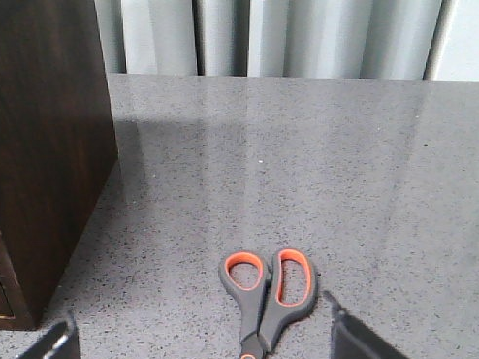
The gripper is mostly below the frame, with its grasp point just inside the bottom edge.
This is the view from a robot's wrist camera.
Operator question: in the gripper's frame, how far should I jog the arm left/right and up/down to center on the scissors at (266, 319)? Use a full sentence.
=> In gripper coordinates, pointing the fingers straight at the scissors at (266, 319) calls for a shift of 45 mm right and 113 mm down.
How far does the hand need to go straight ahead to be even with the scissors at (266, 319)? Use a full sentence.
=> The gripper's remaining advance to be level with the scissors at (266, 319) is 194 mm.
